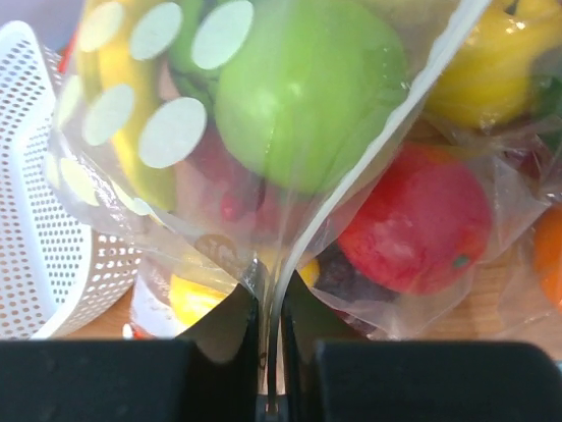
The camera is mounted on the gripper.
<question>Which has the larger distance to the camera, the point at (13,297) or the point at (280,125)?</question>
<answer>The point at (13,297).</answer>
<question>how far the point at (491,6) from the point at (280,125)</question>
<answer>150 millimetres.</answer>
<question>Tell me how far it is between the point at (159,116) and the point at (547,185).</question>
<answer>172 millimetres.</answer>
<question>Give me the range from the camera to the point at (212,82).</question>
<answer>131 millimetres.</answer>
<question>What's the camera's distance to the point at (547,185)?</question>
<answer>181 millimetres.</answer>
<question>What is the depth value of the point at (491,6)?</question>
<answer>195 millimetres.</answer>
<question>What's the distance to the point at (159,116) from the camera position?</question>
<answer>141 millimetres.</answer>
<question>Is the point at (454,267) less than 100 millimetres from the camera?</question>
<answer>No.</answer>
